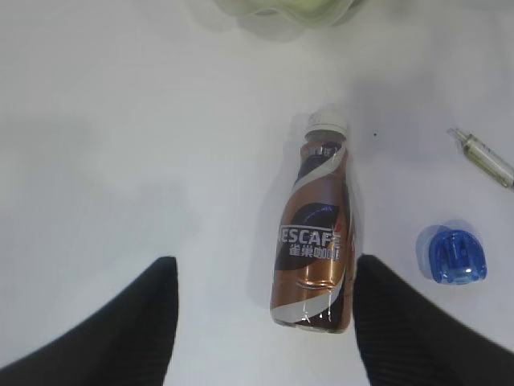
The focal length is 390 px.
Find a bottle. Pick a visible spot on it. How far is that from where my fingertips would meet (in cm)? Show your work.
Where the fingertips would meet: at (265, 284), depth ~ 12.0 cm
Bottle: at (315, 264), depth ~ 26.8 cm
Forward = object depth - fingertip depth = 26.8 - 12.0 = 14.8 cm
Right of the fingertips ~ 3.7 cm
Down from the fingertips ~ 2.6 cm
Total distance = sqrt(forward**2 + right**2 + down**2) = sqrt(14.8**2 + 3.7**2 + 2.6**2) = 15.5 cm
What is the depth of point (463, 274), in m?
0.295
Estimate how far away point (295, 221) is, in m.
0.283
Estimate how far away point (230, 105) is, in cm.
36.0
